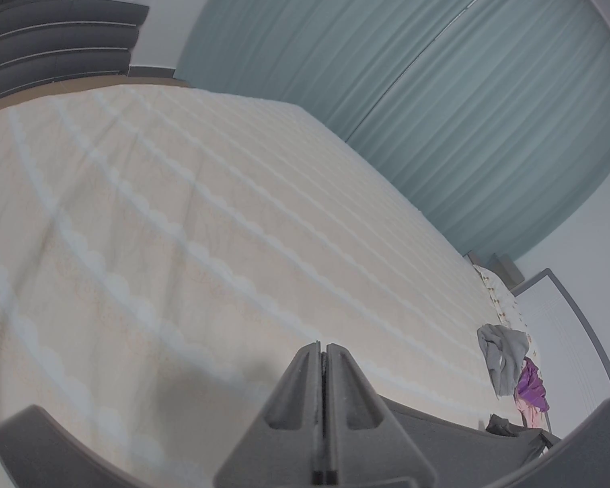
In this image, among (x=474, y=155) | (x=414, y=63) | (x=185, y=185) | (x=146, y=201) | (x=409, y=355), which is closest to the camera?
(x=146, y=201)

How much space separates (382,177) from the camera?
3.322 ft

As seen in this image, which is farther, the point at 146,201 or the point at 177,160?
the point at 177,160

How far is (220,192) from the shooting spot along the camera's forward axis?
26.2cm

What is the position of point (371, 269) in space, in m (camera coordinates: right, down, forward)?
(0.117, 0.045, 0.356)

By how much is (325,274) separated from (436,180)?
137.9cm

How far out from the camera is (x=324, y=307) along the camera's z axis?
24.0cm

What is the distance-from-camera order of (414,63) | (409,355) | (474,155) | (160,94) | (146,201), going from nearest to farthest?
1. (146,201)
2. (409,355)
3. (160,94)
4. (414,63)
5. (474,155)

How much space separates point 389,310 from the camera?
308 mm

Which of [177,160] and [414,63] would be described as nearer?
[177,160]

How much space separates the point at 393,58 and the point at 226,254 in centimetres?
147.6

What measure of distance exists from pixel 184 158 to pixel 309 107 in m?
1.31

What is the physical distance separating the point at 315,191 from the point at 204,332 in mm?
333

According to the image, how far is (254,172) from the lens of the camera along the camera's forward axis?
33.8 centimetres

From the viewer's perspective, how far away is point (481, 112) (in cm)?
90.0

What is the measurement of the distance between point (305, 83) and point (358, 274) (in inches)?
56.22

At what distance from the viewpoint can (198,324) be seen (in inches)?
6.02

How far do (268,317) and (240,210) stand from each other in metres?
0.14

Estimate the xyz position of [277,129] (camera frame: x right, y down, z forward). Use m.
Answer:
(-0.085, -0.330, 0.559)

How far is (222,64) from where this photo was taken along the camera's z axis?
131.7cm

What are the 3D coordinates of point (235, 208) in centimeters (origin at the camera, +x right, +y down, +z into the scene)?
(-8.8, -4.4, 26.0)

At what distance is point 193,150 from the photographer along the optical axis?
283mm
